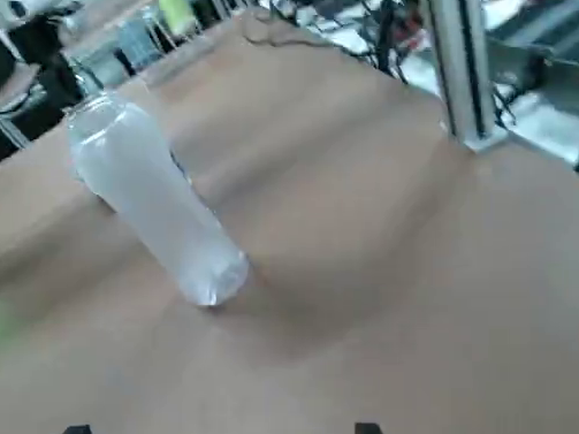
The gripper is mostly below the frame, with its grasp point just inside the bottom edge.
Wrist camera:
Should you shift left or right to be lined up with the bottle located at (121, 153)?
left

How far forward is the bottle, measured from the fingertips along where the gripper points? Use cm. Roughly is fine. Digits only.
25

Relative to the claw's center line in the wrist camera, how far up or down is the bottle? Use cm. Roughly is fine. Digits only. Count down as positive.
-13

